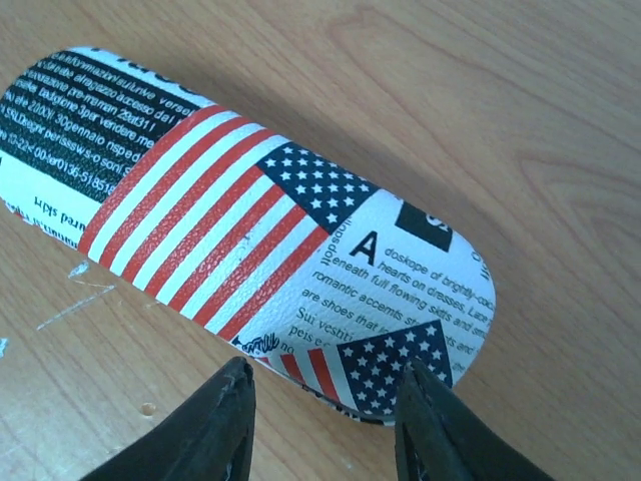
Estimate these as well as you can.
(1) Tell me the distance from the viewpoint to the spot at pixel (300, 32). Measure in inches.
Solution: Close to 6.3 in.
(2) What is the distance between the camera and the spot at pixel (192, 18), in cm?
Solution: The spot at pixel (192, 18) sits about 16.0 cm away.
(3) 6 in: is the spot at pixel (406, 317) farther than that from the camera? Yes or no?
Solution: No.
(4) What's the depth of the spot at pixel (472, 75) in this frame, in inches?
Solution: The spot at pixel (472, 75) sits about 6.1 in away.
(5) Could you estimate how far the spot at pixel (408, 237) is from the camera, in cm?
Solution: Depth: 10.2 cm.
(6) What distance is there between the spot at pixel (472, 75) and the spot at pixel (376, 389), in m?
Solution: Approximately 0.125 m.
